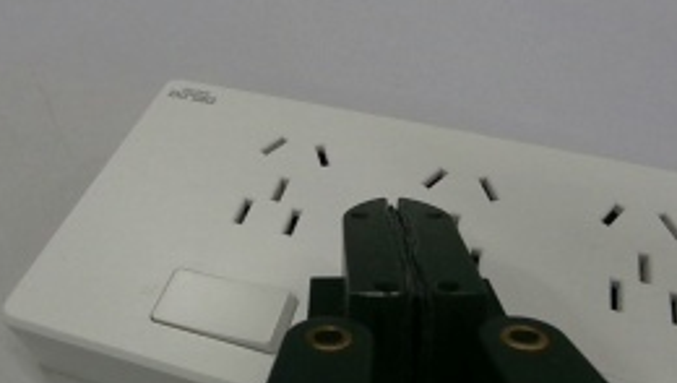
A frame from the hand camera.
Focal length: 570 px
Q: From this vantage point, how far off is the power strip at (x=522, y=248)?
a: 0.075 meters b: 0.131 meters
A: b
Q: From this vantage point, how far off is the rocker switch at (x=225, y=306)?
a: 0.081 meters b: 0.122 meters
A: b
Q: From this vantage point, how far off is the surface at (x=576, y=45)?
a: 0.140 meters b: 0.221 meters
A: b
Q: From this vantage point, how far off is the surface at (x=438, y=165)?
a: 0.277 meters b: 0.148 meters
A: b
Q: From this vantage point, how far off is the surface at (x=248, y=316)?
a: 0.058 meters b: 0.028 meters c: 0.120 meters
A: c
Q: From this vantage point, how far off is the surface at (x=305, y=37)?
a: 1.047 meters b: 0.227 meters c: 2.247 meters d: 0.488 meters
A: b
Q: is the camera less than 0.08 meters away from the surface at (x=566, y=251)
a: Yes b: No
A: b
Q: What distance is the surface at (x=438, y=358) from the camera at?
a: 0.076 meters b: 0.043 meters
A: a
